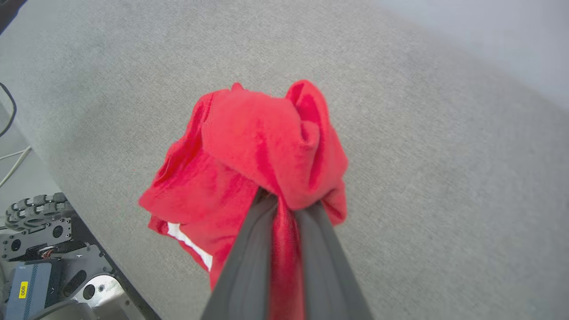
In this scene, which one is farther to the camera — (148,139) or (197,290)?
(148,139)

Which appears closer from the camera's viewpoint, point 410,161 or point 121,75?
point 410,161

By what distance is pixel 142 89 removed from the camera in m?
0.283

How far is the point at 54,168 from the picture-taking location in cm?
27.2

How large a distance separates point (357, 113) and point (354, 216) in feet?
0.387

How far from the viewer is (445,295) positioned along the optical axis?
0.629ft

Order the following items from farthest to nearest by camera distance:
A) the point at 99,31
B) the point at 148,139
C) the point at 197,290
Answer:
the point at 99,31 > the point at 148,139 > the point at 197,290

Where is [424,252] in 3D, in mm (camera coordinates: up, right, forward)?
(-92, 136, 203)

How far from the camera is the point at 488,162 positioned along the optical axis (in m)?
0.231

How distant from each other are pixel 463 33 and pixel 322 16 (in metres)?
0.260

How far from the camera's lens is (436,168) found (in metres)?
0.229

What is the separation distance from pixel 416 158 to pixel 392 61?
139mm

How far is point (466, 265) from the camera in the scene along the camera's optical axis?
19.8 centimetres

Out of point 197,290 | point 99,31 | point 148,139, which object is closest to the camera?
point 197,290

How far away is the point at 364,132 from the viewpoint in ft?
0.800

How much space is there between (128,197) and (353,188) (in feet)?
0.829

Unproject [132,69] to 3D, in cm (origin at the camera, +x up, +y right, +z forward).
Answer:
(12.3, -21.0, 29.6)

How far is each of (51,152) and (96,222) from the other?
0.129 m

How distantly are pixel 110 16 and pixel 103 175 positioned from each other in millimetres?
273

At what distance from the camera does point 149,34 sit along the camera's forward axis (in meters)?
0.316

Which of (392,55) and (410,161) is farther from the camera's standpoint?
(392,55)

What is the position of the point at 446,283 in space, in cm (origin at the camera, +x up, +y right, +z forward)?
(-11.9, 15.4, 19.5)

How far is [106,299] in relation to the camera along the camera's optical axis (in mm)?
399
